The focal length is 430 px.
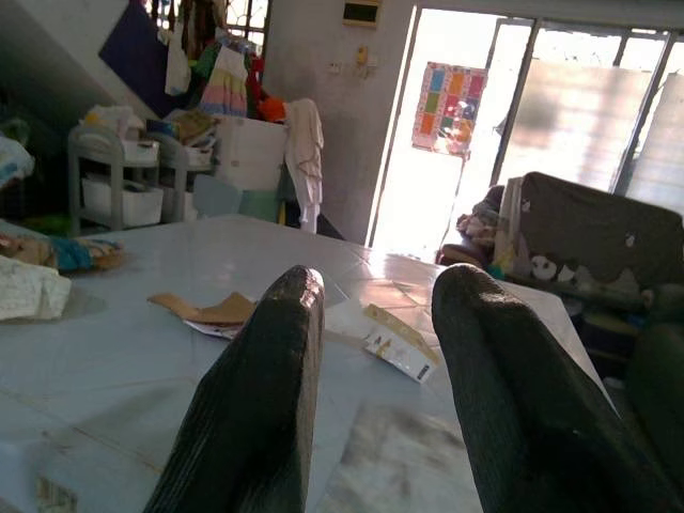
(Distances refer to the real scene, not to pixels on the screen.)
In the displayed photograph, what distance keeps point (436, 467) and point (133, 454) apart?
201 mm

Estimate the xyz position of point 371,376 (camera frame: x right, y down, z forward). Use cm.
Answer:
(3.0, 11.7, 40.9)

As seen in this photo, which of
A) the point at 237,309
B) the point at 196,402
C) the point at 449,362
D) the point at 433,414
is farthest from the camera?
the point at 237,309

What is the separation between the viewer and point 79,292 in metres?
0.465

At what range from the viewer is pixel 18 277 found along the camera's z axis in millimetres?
398

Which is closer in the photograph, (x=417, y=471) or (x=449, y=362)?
(x=449, y=362)

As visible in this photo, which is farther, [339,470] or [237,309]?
[237,309]

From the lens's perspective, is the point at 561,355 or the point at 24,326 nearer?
the point at 561,355

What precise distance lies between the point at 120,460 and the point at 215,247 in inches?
20.80

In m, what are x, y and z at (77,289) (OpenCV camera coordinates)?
(-0.286, 0.039, 0.473)

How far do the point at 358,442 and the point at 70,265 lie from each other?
386 millimetres

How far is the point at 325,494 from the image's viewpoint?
0.265 metres

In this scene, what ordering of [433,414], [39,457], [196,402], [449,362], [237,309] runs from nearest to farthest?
[196,402] < [449,362] < [39,457] < [433,414] < [237,309]

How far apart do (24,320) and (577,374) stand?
45.8 centimetres

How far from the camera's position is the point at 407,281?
29.40 inches

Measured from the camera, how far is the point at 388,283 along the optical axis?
0.714m

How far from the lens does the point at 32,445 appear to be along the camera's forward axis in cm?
26.1

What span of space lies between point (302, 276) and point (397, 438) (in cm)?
27.6

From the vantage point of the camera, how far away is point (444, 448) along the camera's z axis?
0.326 meters

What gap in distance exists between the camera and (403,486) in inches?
11.11

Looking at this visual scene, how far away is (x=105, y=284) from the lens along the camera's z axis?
495mm

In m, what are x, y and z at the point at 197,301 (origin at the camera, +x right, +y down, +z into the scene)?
(-0.163, 0.056, 0.496)

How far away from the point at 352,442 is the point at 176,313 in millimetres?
221
